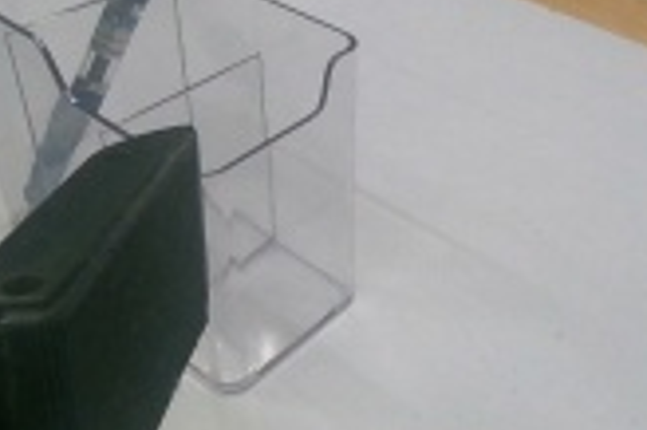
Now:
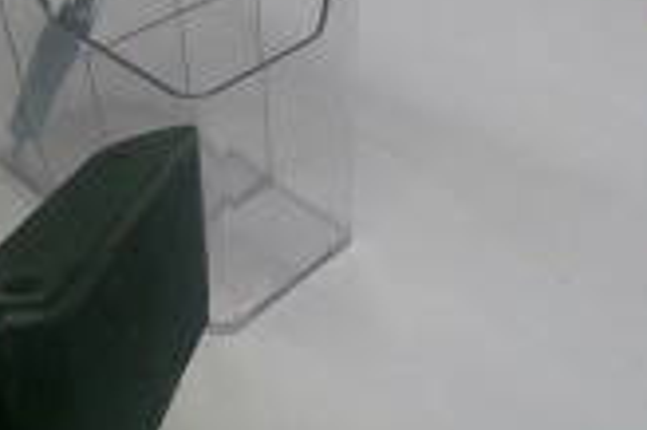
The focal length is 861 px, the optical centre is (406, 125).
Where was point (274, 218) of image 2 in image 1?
[278, 278]
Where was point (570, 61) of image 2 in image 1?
[563, 116]
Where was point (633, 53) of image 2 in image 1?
[624, 107]
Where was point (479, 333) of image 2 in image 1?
[477, 390]
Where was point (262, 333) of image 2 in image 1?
[267, 392]
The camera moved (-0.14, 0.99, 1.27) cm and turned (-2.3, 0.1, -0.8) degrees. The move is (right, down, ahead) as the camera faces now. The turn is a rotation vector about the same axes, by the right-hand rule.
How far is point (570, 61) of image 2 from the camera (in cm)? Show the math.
Same point in image 1: (563, 116)
Lens distortion: small
With the camera's turn undone = (563, 116) rotated by (2.3, -0.1, 0.8) degrees = (562, 84)
Disparity in y = 84 - 61 = 23 px
Pixels from centre = 84 - 125 = -41 px
Depth = (focal length * move down - pixels from centre * move ahead) / disparity = (861 * 0.99 - (-41) * 1.27) / 23 = (852.39 - (-52.07)) / 23 = 904.46 / 23 = 39.3 cm
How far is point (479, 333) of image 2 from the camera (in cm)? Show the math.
Same point in image 1: (477, 390)
Lens distortion: small
With the camera's turn undone = (477, 390) rotated by (2.3, -0.1, 0.8) degrees = (471, 354)
Disparity in y = 354 - 333 = 21 px
Pixels from centre = 354 - 125 = 229 px
Depth = (focal length * move down - pixels from centre * move ahead) / disparity = (861 * 0.99 - 229 * 1.27) / 21 = (852.39 - 290.83) / 21 = 561.56 / 21 = 26.7 cm
